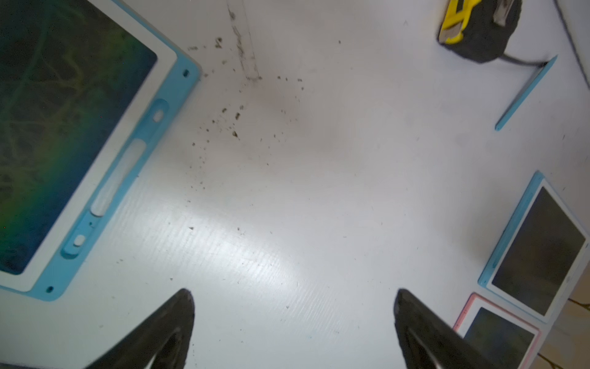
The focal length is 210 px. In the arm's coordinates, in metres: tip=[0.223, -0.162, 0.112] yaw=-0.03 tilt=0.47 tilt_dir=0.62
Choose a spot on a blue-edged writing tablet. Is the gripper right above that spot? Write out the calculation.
Blue-edged writing tablet: pixel (63, 127)
Spot straight below the gripper: (252, 222)
Offset right in the image ~ -0.117 m
Offset up in the image ~ 0.076 m
Image right, in the arm's axes = (cos(yaw), sin(yaw)) = (cos(-0.03), sin(-0.03)) = (1.000, -0.030)
Image up, in the arm's axes = (-sin(yaw), cos(yaw)) = (0.030, 1.000)
Move = offset right * image right + offset up * image up = -0.117 * (1.000, -0.030) + 0.076 * (0.030, 1.000) = (-0.115, 0.080) m
Goal = tip + move = (0.223, -0.162) + (-0.115, 0.080) = (0.108, -0.082) m
Length of the move = sqrt((-0.115)**2 + 0.080**2) = 0.140 m
Lined up (within 0.02 m)? 0.140 >= 0.02, so no
